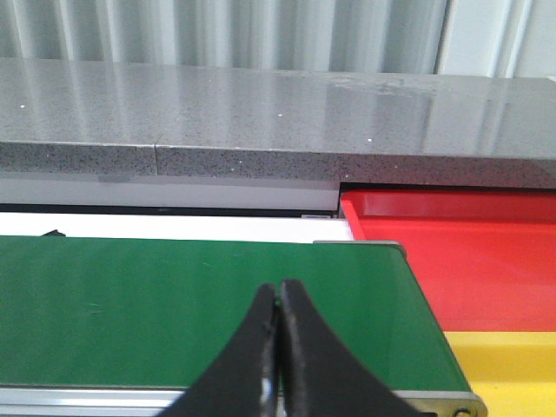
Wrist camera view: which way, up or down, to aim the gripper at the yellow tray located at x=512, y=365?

down

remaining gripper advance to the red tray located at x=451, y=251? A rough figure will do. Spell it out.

thirty-three centimetres

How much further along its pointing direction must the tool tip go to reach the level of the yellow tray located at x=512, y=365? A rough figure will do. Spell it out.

sixteen centimetres

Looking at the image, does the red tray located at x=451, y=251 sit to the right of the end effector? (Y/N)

Y

